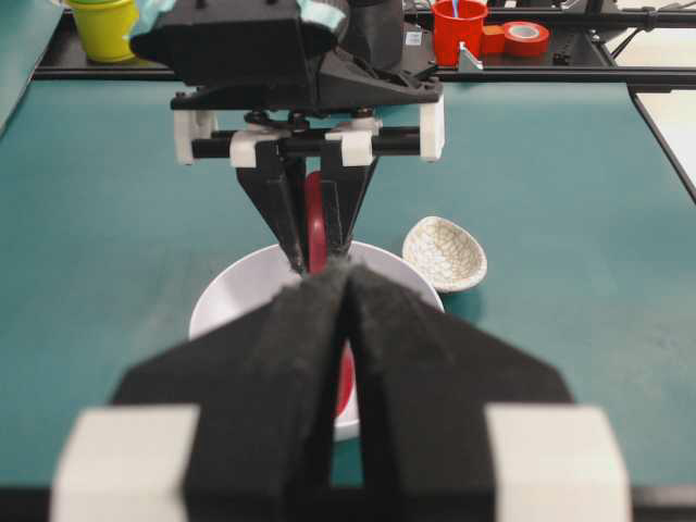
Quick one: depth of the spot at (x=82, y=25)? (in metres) It's roughly 0.77 metres from the lens.
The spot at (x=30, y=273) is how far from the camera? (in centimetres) Looks like 52 centimetres.
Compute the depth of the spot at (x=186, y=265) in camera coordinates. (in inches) About 21 inches from the camera.
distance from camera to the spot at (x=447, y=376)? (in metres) The camera is 0.06 metres from the spot at (x=447, y=376).
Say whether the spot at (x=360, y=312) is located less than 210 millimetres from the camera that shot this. Yes.
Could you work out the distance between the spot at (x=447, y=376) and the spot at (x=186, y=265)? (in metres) Straight line: 0.48 metres.
